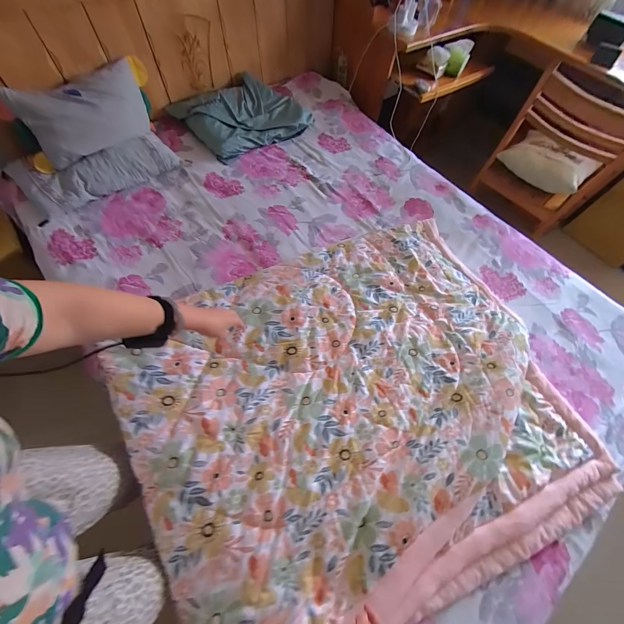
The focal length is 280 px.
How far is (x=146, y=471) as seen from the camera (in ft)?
2.094

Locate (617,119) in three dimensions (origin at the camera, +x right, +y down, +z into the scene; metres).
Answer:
(1.119, -0.705, 1.040)

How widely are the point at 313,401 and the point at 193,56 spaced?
1333 millimetres

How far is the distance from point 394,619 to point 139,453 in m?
0.637

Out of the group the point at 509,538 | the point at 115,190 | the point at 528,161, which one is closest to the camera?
the point at 509,538

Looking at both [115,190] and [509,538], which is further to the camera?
[115,190]

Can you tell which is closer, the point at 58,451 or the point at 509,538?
the point at 58,451

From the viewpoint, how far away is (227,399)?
0.711m

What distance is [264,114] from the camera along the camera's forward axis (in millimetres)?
1191

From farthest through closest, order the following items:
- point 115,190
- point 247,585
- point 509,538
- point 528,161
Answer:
point 528,161 → point 115,190 → point 509,538 → point 247,585

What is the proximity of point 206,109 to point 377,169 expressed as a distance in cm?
71.6

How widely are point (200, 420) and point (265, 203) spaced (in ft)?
2.491

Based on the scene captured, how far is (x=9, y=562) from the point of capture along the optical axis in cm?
25.3

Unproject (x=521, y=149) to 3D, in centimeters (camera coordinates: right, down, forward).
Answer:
(97.4, -75.5, 131.8)

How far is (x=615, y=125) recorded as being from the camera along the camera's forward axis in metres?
1.055

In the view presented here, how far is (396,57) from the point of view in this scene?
124.2 centimetres

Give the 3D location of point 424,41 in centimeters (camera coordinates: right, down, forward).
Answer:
(47.7, -114.6, 120.2)

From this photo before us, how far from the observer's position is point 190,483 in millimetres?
621

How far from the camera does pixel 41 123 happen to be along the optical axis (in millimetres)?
896

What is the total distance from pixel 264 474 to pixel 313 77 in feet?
5.285

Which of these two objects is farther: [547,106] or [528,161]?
[528,161]

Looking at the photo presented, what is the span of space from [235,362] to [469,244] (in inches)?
36.98

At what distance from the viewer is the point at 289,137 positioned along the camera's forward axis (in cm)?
118.5
